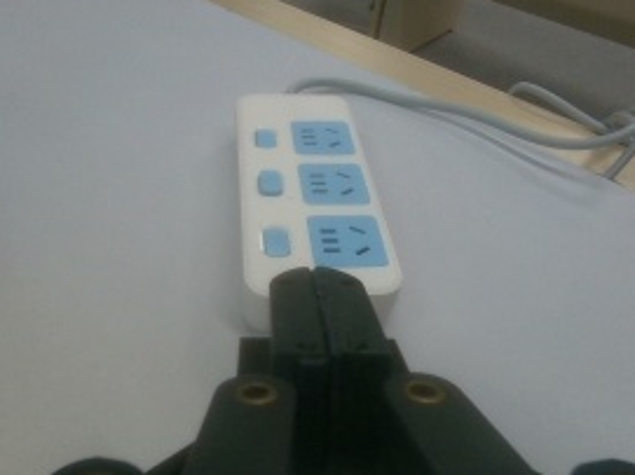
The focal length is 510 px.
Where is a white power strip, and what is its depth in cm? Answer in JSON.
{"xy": [310, 207], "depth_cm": 25.4}
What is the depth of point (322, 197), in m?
0.259
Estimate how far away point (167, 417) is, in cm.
20.9
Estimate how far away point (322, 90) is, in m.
0.389
